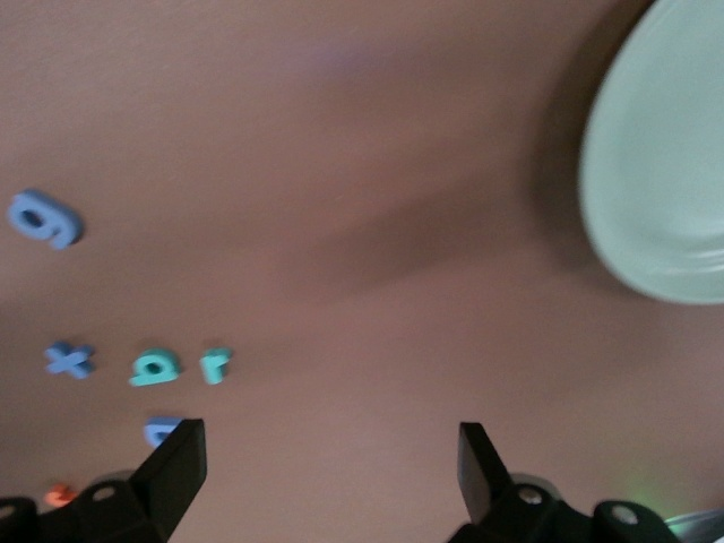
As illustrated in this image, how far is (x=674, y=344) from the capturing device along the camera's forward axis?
1.022 ft

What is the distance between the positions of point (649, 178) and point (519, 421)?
0.668 ft

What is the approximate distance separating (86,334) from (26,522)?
22.1 centimetres

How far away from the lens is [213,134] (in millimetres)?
228

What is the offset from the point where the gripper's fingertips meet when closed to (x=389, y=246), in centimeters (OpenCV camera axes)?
(2.6, -7.6, 10.1)

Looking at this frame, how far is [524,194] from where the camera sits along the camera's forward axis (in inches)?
9.85

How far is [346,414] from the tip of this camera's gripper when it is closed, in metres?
0.18

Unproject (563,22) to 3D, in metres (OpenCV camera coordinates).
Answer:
(0.095, -0.120, 0.207)

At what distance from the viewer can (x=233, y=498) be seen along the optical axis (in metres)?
0.38

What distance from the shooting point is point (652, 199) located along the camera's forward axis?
249 millimetres

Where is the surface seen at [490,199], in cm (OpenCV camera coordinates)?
(7.2, -4.2, 25.1)

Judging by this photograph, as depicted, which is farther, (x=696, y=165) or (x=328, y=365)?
(x=328, y=365)

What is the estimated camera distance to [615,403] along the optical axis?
1.115 feet

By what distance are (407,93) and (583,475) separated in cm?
36.0

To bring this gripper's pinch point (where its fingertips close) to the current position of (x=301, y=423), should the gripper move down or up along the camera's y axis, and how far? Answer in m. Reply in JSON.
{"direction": "down", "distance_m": 0.057}

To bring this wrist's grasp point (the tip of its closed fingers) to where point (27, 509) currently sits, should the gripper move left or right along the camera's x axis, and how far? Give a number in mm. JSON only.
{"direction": "left", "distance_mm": 66}

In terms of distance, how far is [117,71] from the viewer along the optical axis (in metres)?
0.21

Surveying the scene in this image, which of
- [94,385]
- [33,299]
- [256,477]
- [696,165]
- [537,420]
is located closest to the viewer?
[696,165]

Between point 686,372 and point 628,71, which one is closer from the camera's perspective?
point 628,71

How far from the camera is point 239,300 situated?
0.918ft

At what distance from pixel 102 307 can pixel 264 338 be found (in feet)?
0.34

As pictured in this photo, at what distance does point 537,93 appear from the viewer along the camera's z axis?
22.3 cm

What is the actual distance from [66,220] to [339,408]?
8.58 inches

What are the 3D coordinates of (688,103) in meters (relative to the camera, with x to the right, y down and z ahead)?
(0.167, -0.088, 0.224)

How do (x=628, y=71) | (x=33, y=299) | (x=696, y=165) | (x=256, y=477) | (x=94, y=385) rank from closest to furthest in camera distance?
(x=628, y=71), (x=696, y=165), (x=33, y=299), (x=94, y=385), (x=256, y=477)

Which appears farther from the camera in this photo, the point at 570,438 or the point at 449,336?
the point at 570,438

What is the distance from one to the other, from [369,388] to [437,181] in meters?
0.16
